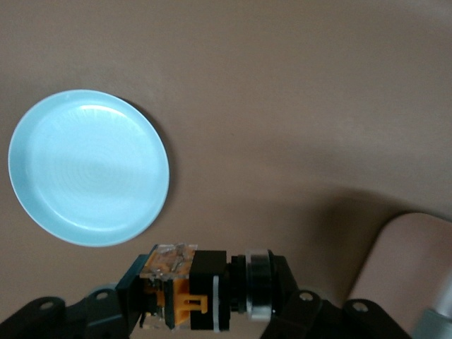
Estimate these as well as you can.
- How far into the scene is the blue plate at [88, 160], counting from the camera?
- About 12.8 in from the camera.
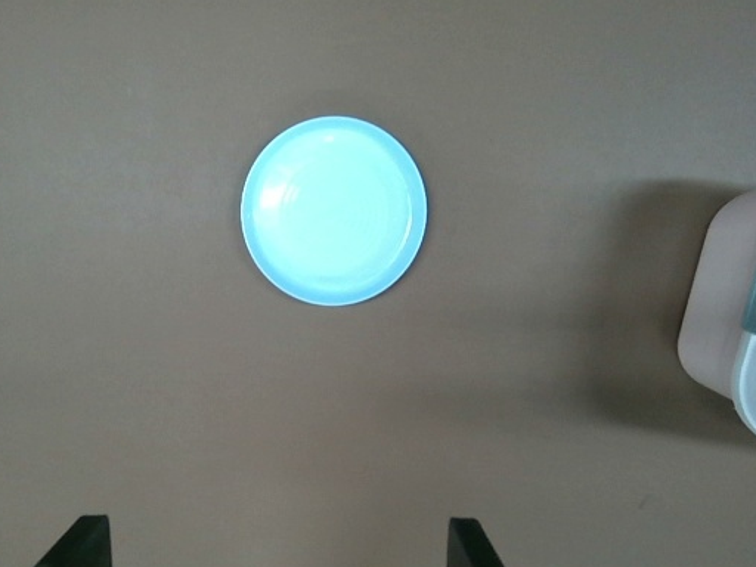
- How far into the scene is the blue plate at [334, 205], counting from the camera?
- About 22.9 in from the camera.
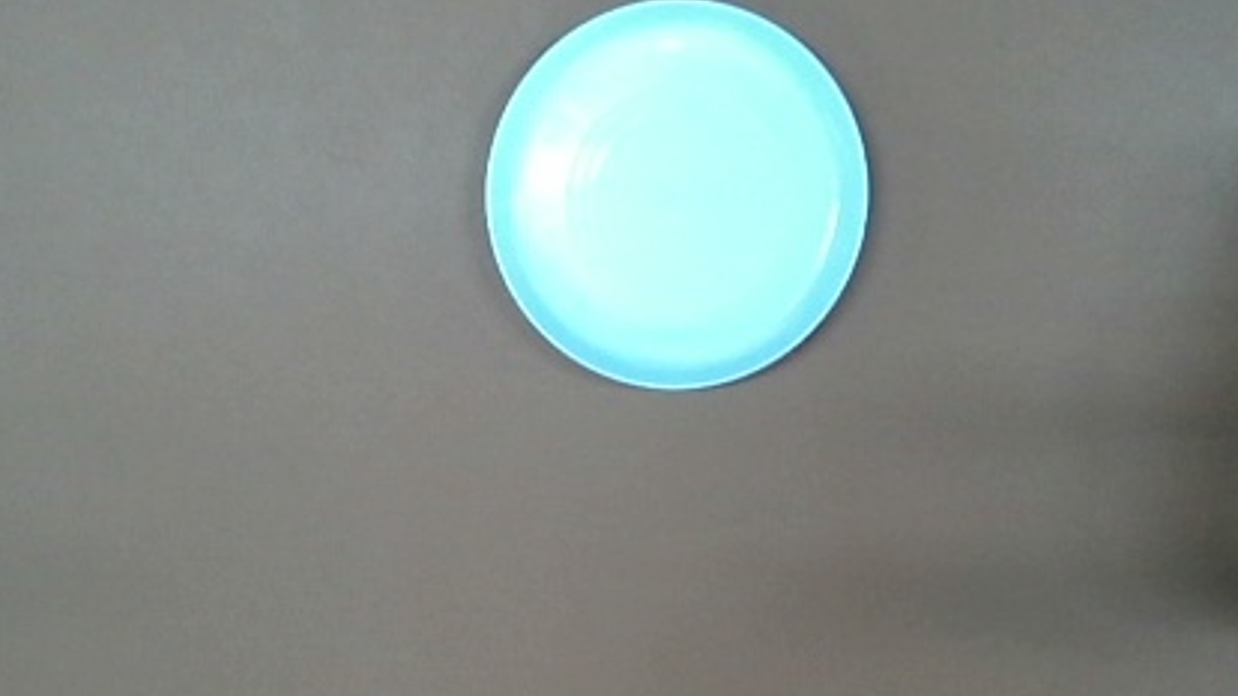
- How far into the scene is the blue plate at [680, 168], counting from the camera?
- About 22.4 in from the camera.
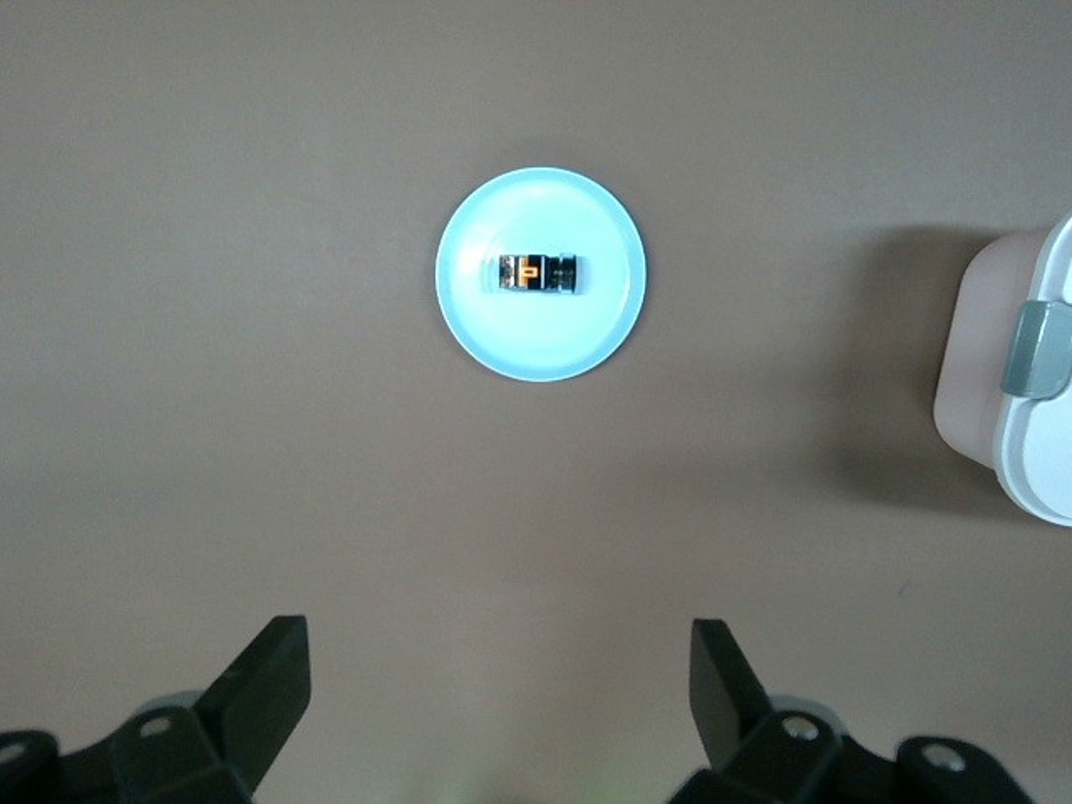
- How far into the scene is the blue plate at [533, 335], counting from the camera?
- About 23.3 in from the camera.
